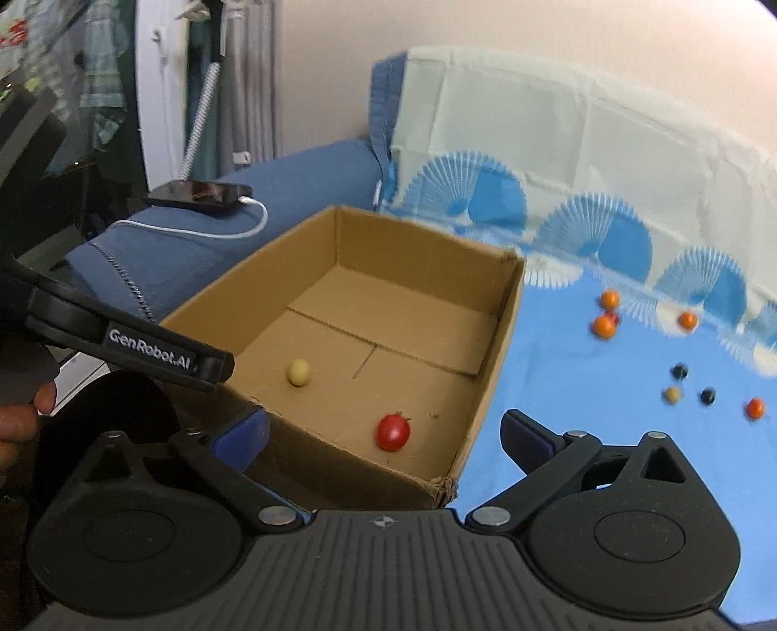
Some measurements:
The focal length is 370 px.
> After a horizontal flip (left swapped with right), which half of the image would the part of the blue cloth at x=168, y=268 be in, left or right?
Right.
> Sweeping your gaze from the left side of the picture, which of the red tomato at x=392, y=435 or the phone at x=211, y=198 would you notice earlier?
The phone.
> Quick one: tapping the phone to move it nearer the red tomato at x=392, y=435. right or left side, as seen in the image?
Left.
